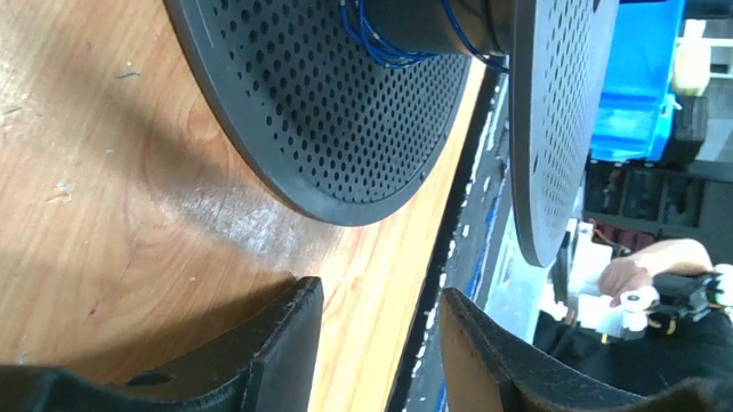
Left or right of the claw is the perforated dark grey spool at <338, 122>?
=> left
How far ahead of the fingertips, in the direction they point, is the perforated dark grey spool at <338, 122>?
=> about 36 millimeters
